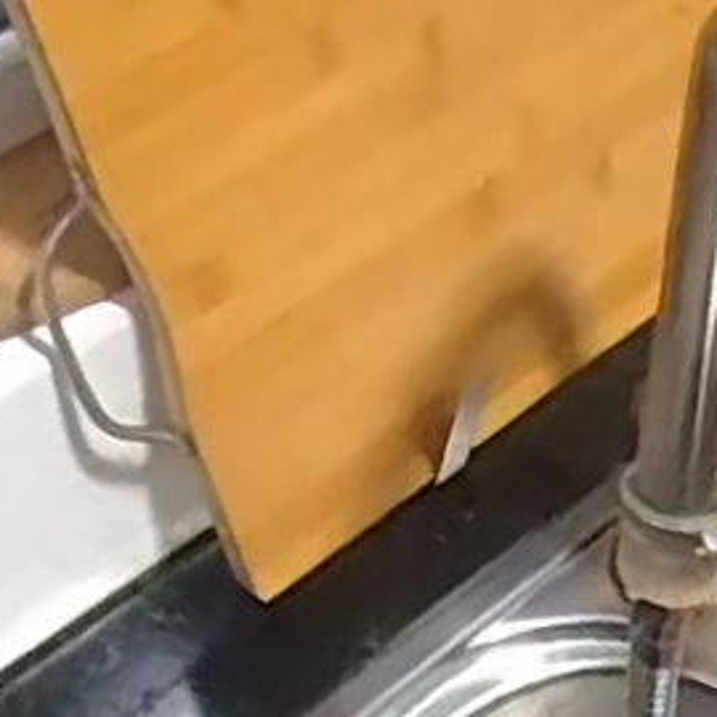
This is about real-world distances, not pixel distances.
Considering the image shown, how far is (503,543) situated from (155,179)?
327 millimetres

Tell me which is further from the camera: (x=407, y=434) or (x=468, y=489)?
(x=468, y=489)

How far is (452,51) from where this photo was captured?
57.6cm

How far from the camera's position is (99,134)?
0.493 m

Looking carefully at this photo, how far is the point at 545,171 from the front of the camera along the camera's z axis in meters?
0.638

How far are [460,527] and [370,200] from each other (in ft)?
0.771

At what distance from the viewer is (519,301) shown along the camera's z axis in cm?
65.0

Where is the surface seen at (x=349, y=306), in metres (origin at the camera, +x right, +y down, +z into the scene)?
(-0.004, -0.021, 0.590)

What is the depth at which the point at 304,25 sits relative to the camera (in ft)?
1.713

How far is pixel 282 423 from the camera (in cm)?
58.5

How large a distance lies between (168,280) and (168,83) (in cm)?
7.4

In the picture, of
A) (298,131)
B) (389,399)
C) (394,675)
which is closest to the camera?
(298,131)

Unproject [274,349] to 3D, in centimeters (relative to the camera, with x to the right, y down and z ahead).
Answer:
(-3.2, -0.4, 57.1)

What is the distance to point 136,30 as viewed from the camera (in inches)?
18.90

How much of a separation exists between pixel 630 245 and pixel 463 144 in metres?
0.120

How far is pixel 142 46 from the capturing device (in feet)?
1.587

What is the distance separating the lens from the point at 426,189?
599 millimetres

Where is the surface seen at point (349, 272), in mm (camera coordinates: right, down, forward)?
(-4, -34, 584)

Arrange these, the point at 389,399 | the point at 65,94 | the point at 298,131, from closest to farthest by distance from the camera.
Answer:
the point at 65,94, the point at 298,131, the point at 389,399

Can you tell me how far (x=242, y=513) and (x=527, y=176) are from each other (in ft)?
0.608

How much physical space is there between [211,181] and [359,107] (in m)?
0.070

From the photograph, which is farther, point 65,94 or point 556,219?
point 556,219

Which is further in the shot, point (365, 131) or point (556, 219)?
point (556, 219)
